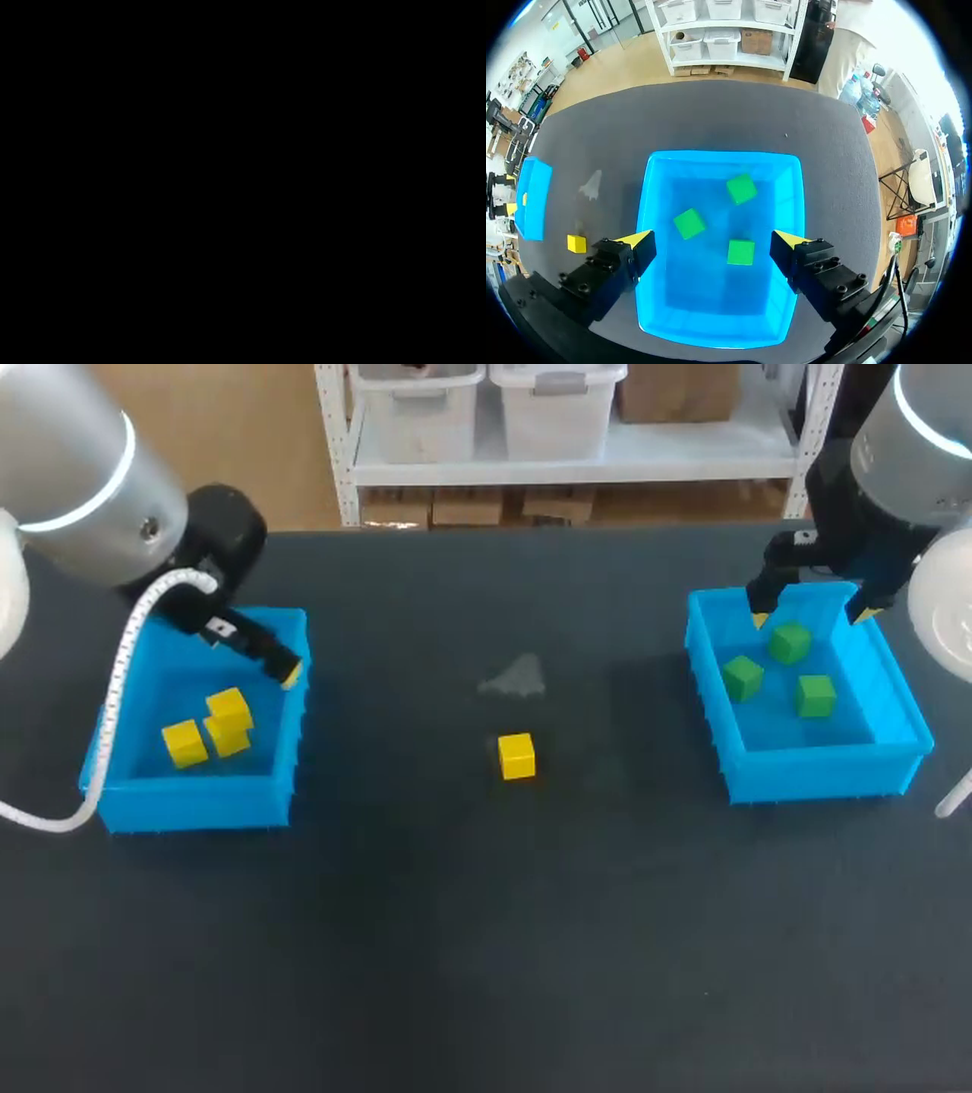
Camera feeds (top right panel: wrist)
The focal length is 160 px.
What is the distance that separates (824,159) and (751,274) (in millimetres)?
216

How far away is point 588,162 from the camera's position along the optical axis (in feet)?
0.863

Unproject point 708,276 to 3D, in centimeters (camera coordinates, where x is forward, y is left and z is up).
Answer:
(19.1, 1.6, -13.8)

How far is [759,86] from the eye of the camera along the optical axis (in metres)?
0.282

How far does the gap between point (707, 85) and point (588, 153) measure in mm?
302

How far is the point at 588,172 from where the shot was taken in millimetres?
256

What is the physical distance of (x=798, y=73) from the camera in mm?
1121

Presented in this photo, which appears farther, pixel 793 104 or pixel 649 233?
pixel 793 104

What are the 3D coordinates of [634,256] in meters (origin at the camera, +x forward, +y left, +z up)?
(0.075, 0.049, -0.046)

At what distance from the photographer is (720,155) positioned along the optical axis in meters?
0.165

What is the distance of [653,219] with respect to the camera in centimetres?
17.7

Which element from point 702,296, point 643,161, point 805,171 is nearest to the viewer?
point 702,296

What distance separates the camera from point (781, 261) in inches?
3.52

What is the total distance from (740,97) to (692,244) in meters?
0.265

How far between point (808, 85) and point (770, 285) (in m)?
1.610

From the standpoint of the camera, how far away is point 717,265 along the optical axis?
0.196 meters

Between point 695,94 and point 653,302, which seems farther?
point 695,94

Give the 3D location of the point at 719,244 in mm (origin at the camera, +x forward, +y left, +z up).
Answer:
(204, 0, -92)

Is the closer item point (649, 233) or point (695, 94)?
point (649, 233)

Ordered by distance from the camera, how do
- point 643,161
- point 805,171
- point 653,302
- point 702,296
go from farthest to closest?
point 643,161
point 805,171
point 702,296
point 653,302

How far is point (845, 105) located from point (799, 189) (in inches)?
11.90

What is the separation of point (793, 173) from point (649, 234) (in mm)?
149

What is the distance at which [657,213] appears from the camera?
0.191 metres
